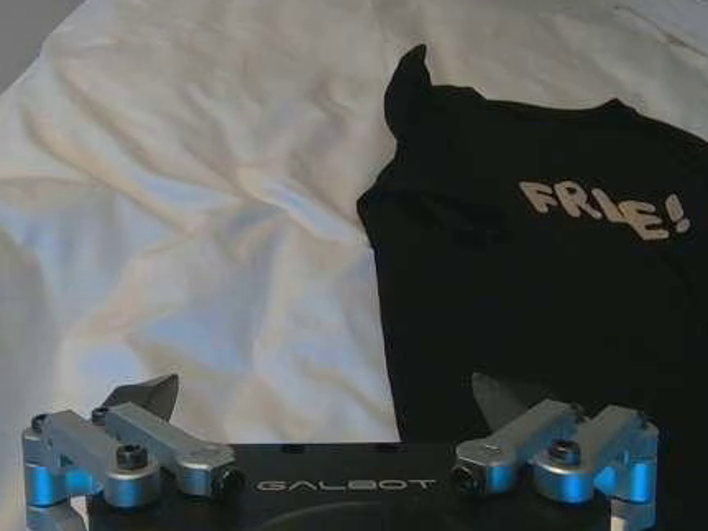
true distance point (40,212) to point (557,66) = 32 inches
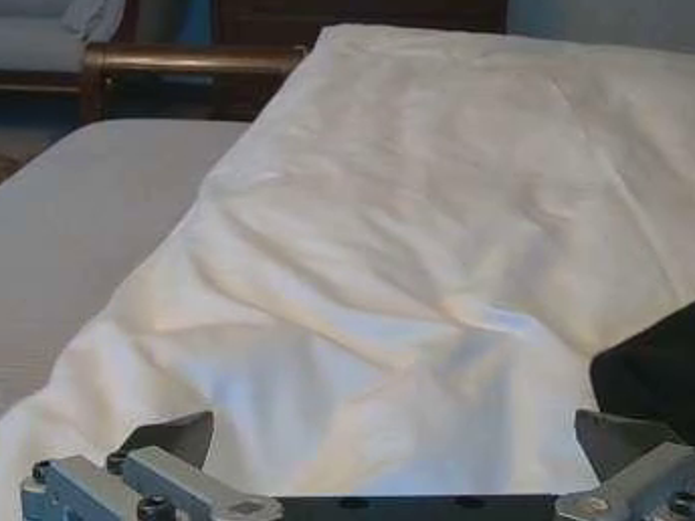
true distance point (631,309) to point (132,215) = 33 inches
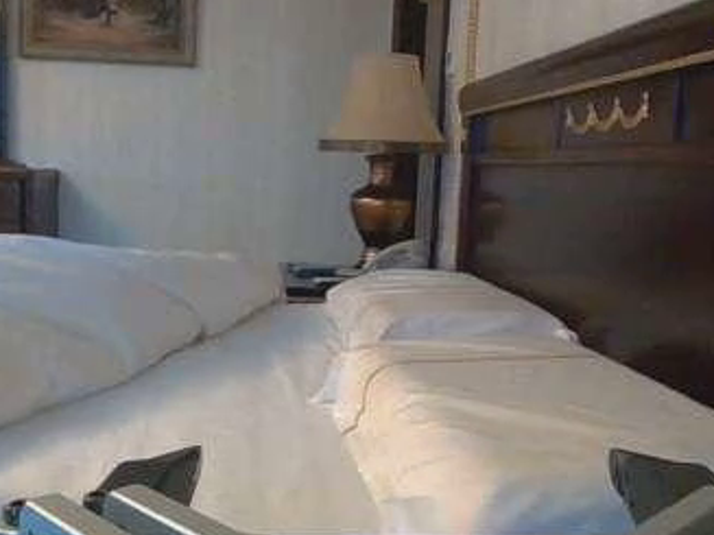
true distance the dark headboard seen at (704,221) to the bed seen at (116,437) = 33 inches
